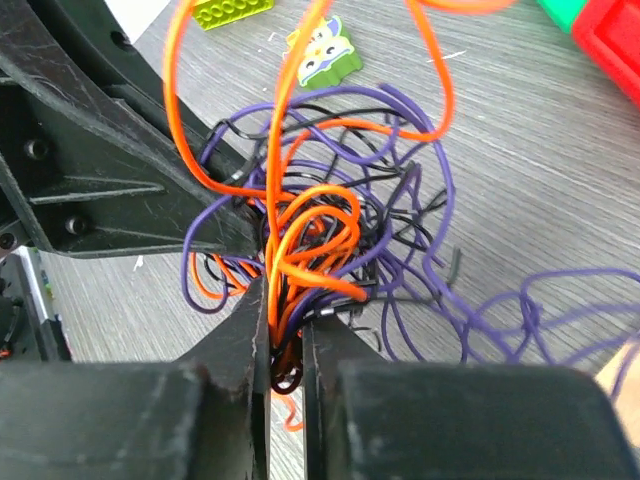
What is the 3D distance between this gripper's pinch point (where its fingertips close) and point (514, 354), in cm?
12.6

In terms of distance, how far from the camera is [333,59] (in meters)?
0.328

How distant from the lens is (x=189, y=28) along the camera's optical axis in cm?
50.0

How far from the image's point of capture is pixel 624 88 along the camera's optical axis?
0.211 m

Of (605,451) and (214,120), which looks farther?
(214,120)

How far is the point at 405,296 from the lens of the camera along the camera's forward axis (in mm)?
246

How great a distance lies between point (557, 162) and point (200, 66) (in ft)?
1.191

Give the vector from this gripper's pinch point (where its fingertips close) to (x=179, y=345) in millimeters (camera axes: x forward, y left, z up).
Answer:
(160, 91, -59)

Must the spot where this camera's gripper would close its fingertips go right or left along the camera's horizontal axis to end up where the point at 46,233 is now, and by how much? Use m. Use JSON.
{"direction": "left", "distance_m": 0.084}

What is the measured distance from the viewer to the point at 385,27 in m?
0.344

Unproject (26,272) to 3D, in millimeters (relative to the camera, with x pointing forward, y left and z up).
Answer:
(448, 318, -35)

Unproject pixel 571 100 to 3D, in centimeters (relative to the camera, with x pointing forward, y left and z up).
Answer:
(24.8, -14.1, 7.8)

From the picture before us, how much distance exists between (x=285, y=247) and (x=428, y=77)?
0.782 ft

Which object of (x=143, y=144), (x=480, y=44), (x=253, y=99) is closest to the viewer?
(x=143, y=144)

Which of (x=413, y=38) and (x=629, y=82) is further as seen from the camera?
(x=413, y=38)

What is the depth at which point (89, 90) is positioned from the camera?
0.124 m

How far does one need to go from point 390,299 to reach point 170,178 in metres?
0.150

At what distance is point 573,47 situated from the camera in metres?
0.261

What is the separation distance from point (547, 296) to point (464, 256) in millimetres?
45

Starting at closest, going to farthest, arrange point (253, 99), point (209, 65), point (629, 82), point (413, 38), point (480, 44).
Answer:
point (629, 82), point (480, 44), point (413, 38), point (253, 99), point (209, 65)

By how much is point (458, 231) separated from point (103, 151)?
187mm

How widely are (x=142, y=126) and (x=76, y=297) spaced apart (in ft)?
1.074

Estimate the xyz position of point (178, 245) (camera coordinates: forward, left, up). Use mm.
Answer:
(145, 48, -2)

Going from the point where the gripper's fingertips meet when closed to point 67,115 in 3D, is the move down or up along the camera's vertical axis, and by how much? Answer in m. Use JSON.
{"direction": "up", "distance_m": 0.053}

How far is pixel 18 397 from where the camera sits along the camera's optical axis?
31mm

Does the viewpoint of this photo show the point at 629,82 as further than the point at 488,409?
Yes

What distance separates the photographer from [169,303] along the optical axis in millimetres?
331
